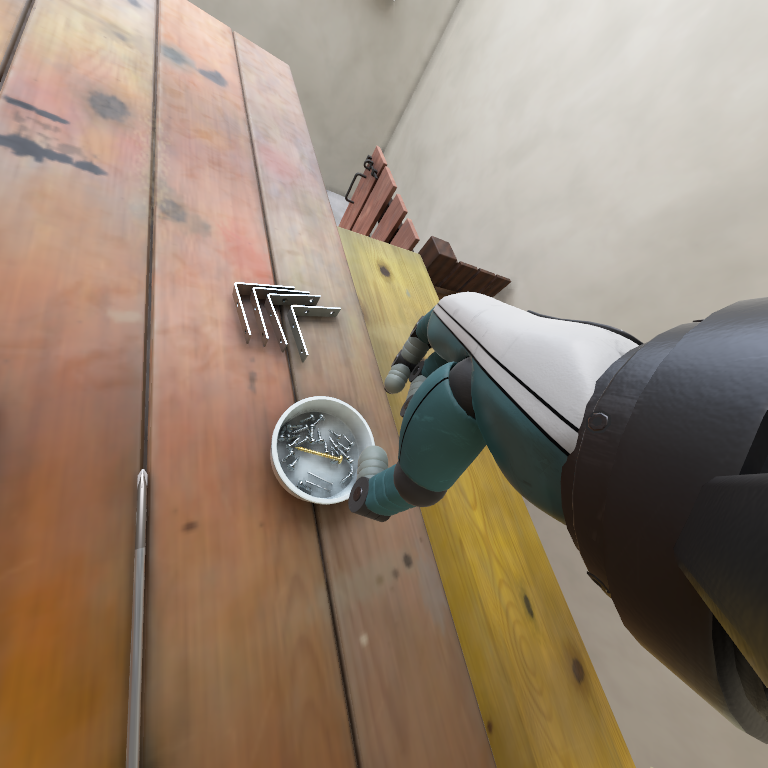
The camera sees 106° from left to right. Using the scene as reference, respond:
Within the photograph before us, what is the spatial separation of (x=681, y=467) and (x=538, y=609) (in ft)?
1.896

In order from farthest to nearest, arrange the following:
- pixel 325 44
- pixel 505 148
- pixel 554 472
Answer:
pixel 325 44
pixel 505 148
pixel 554 472

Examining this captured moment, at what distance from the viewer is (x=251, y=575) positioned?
0.205 metres

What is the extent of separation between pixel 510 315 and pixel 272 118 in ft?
2.100

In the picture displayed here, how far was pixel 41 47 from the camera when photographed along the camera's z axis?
1.020 feet

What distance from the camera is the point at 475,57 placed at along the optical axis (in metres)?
1.376

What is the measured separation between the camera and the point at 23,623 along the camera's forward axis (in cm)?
14.8

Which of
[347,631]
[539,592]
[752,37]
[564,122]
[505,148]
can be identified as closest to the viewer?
[347,631]

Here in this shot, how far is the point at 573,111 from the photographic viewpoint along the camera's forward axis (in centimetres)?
104.0

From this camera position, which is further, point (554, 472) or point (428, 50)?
point (428, 50)

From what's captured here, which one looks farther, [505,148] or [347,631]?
[505,148]

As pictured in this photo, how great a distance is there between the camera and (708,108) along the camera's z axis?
77.7 cm

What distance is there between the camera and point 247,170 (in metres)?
0.399

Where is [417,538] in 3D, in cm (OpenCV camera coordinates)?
(3.3, 15.4, 28.5)

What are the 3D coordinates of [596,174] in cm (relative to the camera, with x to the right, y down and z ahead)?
(73.3, -72.3, 98.6)

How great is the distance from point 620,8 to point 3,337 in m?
1.732

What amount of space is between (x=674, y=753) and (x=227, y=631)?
1496mm

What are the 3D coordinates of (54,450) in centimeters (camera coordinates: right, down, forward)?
(-20.9, 4.2, 18.1)

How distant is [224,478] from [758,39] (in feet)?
4.877

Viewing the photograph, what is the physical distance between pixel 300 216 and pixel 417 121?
1.884 metres

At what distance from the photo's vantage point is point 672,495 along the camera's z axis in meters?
0.035

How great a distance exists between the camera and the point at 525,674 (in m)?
0.389
